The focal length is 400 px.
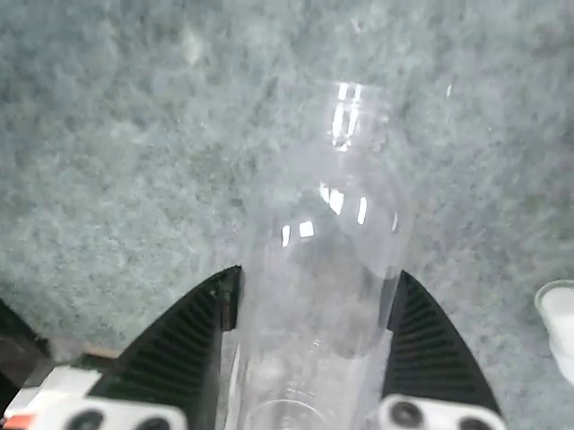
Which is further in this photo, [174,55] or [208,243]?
[208,243]

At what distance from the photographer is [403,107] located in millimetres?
127

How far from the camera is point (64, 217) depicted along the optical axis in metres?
0.16

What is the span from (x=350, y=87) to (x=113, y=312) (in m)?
0.15

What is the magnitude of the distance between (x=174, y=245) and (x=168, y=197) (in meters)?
0.02

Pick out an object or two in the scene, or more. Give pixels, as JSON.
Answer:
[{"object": "clear bottle", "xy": [334, 198]}]

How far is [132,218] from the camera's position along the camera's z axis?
159mm

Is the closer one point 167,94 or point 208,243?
point 167,94

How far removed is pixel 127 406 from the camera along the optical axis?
0.247ft

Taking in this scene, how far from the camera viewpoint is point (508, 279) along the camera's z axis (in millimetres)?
158

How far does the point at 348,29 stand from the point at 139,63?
0.07 m

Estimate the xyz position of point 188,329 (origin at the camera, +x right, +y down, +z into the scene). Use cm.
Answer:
(-2.7, 2.9, 10.2)

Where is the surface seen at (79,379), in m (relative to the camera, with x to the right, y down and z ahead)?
(-0.112, 0.085, 0.211)

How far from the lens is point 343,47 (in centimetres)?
11.9

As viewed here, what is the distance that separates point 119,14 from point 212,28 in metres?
0.03

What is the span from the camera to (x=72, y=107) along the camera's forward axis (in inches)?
5.37

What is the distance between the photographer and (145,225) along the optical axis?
0.526 feet

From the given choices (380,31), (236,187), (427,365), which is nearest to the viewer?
(427,365)
